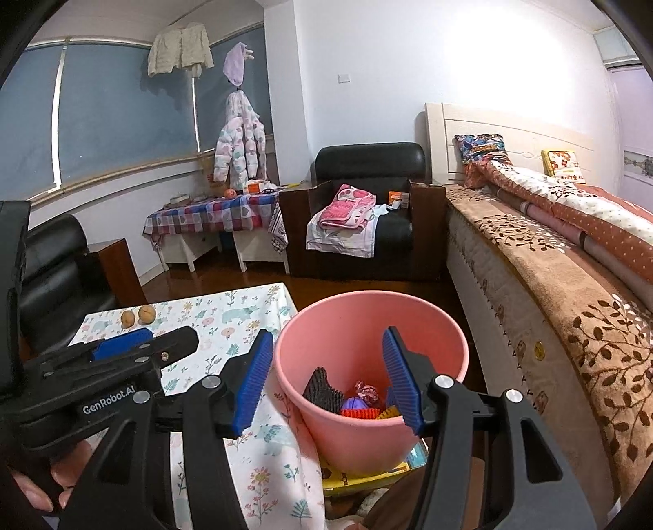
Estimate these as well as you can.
Prompt: Which sits in front relative to the camera, point (x=324, y=424) or point (x=204, y=150)?
Response: The nearer one is point (x=324, y=424).

Prompt: Measure how far point (x=125, y=322) and point (x=296, y=146) are from each other. No need to be exact.
Response: Roughly 1.8 meters.

Prompt: Find out if point (x=296, y=146) is farther than 0.9 meters from the camera
Response: yes

